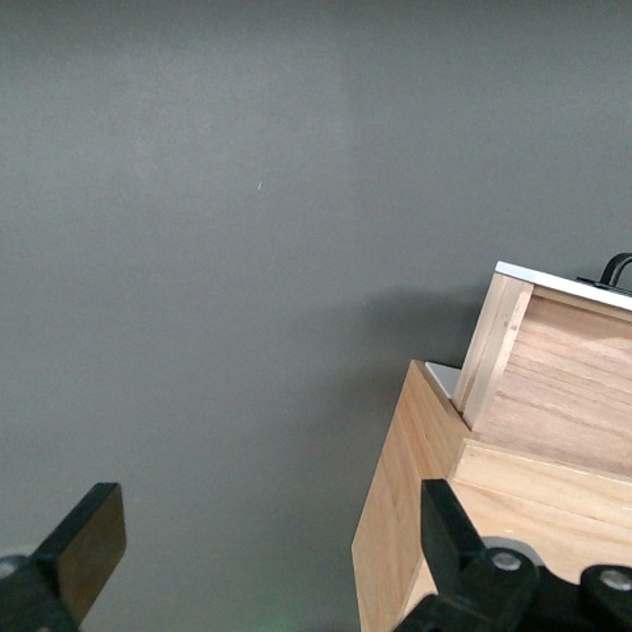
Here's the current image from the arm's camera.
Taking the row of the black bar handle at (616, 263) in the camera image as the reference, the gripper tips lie below it.
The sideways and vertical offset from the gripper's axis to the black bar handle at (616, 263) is 25.6 centimeters right and 8.7 centimeters up.
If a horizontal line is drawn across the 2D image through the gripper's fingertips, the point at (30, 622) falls below it.
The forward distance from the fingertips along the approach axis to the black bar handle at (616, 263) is 24.7 centimeters.
